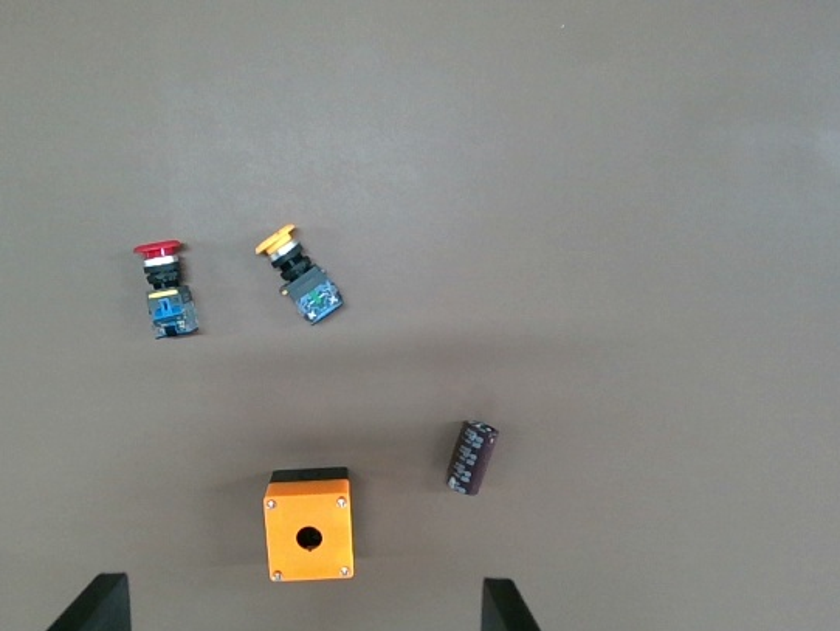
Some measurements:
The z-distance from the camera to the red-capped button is 19.4 in.
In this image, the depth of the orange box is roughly 19.7 in.
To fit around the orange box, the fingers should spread 2.9 in.
